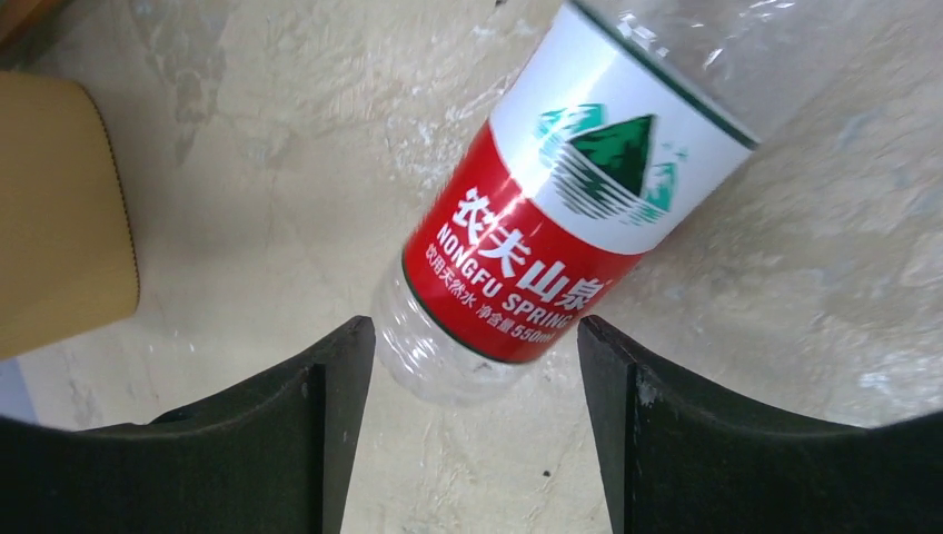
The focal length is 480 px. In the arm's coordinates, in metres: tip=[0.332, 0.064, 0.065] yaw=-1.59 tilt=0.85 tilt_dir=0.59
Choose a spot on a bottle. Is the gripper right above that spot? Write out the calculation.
Bottle: pixel (545, 245)
Spot straight below the gripper: (475, 324)
Gap right in the image ≈ 0.026 m
Gap up in the image ≈ 0.029 m
Image right, in the arm's axes = (cos(yaw), sin(yaw)) = (cos(-1.59), sin(-1.59)) = (-0.019, -1.000)
Image up, in the arm's axes = (-sin(yaw), cos(yaw)) = (1.000, -0.019)
Move = gap right · image right + gap up · image up = 0.026 · (-0.019, -1.000) + 0.029 · (1.000, -0.019) = (0.029, -0.027) m
New position = tip + move = (0.332, 0.064) + (0.029, -0.027) = (0.361, 0.037) m
Distance to move = √(0.029² + (-0.027)²) = 0.040 m
Lined up (within 0.02 m)? 0.040 ≥ 0.02, so no
